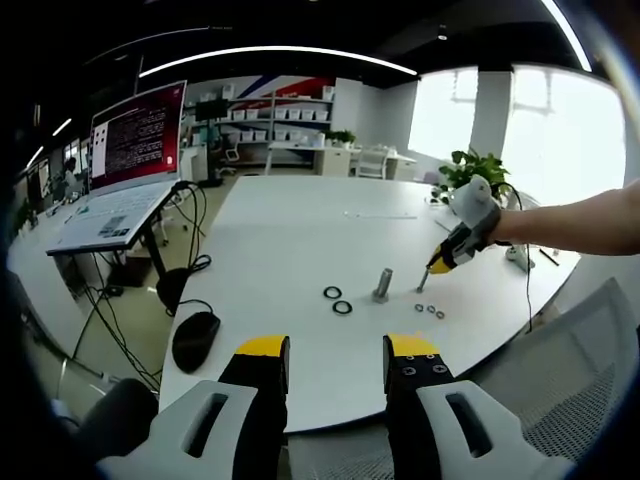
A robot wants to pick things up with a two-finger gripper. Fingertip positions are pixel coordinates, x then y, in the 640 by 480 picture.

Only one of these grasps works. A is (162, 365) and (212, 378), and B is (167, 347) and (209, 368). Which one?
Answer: B

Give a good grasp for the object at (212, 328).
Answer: [[171, 342], [211, 359]]

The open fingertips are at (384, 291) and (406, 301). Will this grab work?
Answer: No

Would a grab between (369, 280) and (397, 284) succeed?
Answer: Yes

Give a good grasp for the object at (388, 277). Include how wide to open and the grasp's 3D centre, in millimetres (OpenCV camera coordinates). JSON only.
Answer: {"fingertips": [[373, 278], [395, 288]], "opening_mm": 44, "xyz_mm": [96, 70, 382]}

